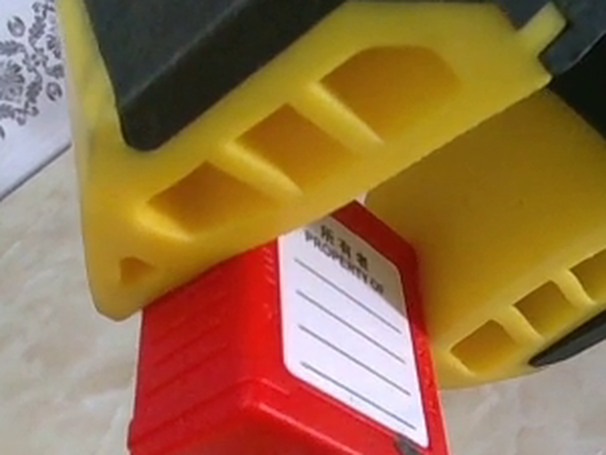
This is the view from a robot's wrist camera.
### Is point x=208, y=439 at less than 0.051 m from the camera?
nope

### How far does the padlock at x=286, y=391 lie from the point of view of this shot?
0.080 m

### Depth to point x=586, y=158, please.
0.097 m

